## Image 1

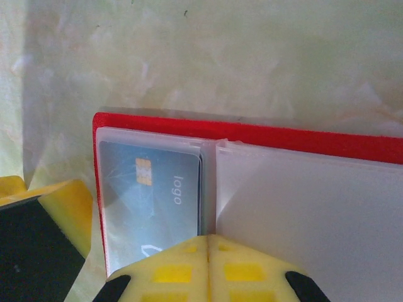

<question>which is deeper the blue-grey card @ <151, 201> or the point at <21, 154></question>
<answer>the point at <21, 154></answer>
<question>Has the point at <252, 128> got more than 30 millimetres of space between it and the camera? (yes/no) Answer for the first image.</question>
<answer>yes</answer>
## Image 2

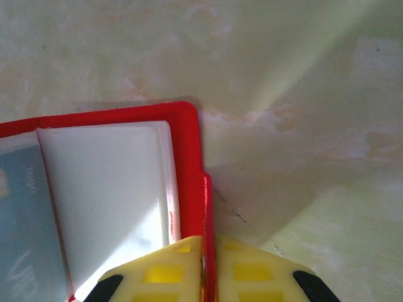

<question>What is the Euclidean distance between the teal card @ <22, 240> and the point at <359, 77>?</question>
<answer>154 millimetres</answer>
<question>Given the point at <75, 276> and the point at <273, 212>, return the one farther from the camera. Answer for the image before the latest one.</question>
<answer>the point at <75, 276></answer>
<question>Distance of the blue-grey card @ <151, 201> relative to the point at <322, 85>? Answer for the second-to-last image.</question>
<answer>75 millimetres</answer>
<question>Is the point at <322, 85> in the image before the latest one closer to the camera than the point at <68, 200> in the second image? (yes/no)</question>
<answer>yes</answer>
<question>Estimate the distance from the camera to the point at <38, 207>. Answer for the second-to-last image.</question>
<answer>94 millimetres</answer>
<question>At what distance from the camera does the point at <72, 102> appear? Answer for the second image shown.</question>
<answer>134 millimetres</answer>
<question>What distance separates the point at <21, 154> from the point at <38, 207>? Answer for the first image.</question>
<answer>121 millimetres</answer>
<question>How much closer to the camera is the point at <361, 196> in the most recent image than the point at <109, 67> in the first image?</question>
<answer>36 millimetres</answer>
